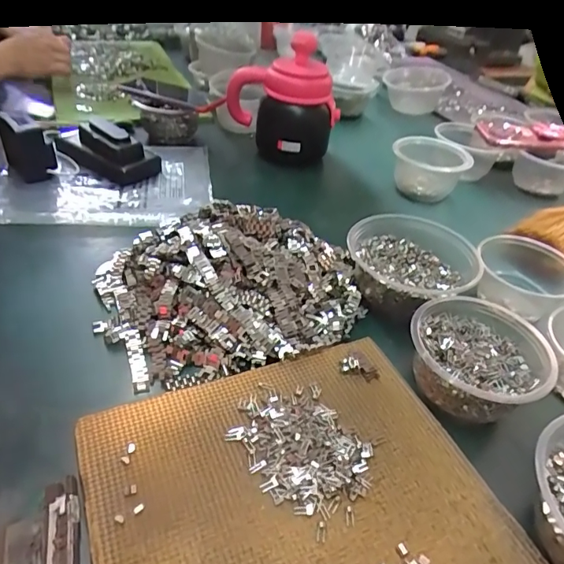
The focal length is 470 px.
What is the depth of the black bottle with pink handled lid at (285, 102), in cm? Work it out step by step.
Endpoints: (248, 66), (311, 164)
Physical size: about 18.0 cm
Apparent size = sqrt((311 - 248)^2 + (164 - 66)^2) = 117 px
Depth = focal length * physical size / apparent size = 470 * 18.0 / 117 = 72.3 cm
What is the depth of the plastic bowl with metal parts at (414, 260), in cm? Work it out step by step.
Endpoints: (354, 270), (483, 270)
Physical size: about 13.9 cm
Apparent size = 483 - 354 = 129 px
Depth = focal length * physical size / apparent size = 470 * 13.9 / 129 = 50.6 cm
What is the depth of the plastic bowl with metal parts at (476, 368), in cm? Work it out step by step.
Endpoints: (412, 360), (557, 360)
Physical size: about 12.6 cm
Apparent size = 557 - 412 = 145 px
Depth = focal length * physical size / apparent size = 470 * 12.6 / 145 = 40.8 cm
